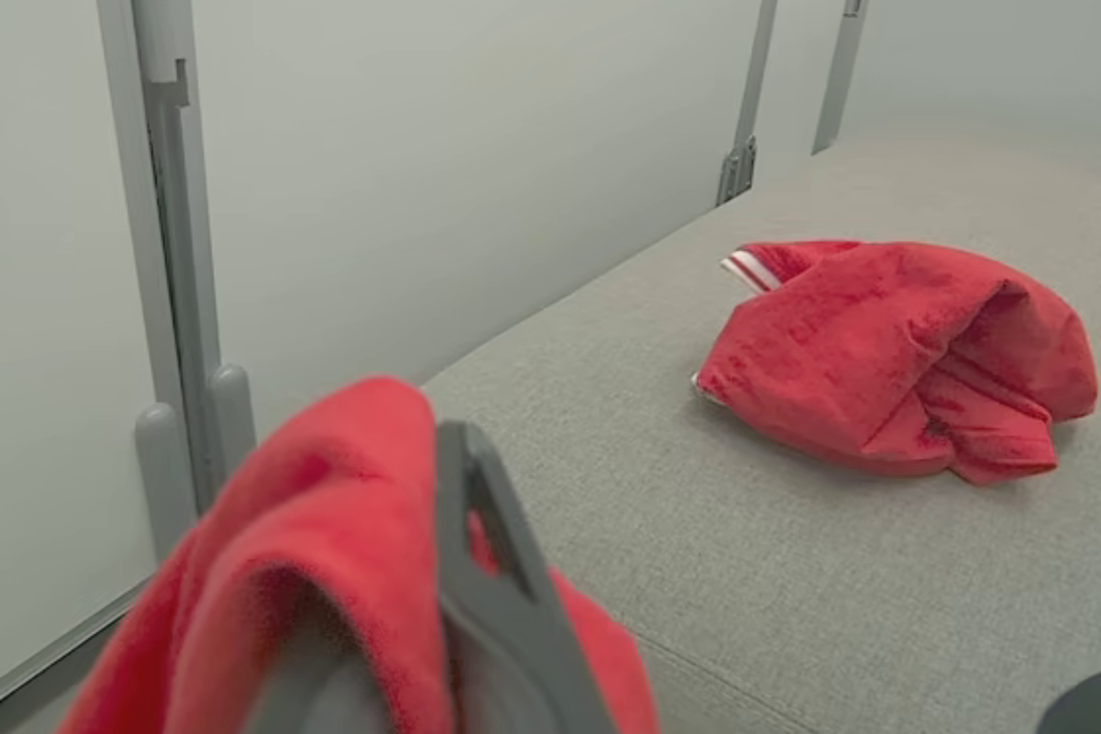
More than 6.1 centimetres wide: is that true of the red garment located at (897, 362)?
yes

how long the red garment located at (897, 362) in real life
Round it. Say it as you would aloud.
nineteen centimetres

